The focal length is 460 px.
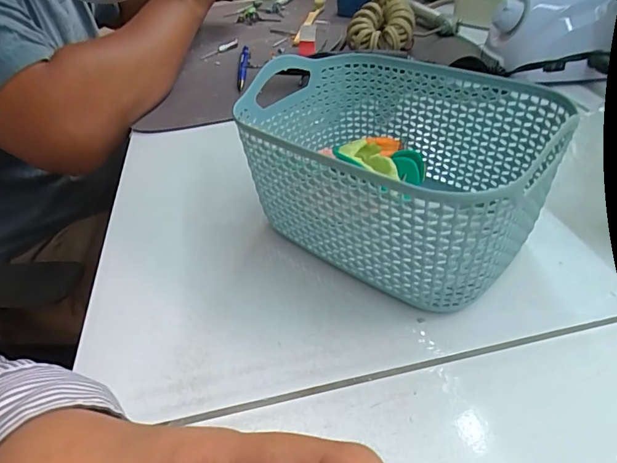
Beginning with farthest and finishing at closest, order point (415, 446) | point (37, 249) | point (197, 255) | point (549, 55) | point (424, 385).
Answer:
1. point (37, 249)
2. point (549, 55)
3. point (197, 255)
4. point (424, 385)
5. point (415, 446)

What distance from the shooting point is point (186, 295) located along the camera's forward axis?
0.875 ft

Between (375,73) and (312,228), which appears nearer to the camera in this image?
(312,228)

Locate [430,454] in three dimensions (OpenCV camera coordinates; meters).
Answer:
(0.049, 0.089, 0.183)

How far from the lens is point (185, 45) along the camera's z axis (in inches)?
19.70

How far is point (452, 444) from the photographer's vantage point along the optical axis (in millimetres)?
185

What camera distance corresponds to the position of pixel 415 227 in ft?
0.640

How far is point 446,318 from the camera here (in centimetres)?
23.4

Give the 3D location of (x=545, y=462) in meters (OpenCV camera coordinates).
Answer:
(0.092, 0.090, 0.177)

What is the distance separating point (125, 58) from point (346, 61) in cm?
25.6

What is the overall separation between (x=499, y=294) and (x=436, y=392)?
0.068 metres

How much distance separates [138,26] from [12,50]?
0.436 ft

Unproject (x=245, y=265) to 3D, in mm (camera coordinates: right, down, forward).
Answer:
(-39, 21, 281)

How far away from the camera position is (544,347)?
0.709ft

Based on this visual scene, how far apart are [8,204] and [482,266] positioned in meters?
0.595

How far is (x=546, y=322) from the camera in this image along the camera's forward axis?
0.224m

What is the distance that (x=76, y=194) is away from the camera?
612 mm

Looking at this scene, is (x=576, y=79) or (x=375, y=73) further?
(x=576, y=79)

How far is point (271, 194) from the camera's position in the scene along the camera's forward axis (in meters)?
0.261

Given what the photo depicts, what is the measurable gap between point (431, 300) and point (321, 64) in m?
0.172

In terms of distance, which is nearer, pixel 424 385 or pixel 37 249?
pixel 424 385

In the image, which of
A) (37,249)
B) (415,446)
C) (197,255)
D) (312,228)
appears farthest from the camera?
(37,249)

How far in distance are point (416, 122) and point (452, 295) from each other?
5.18 inches
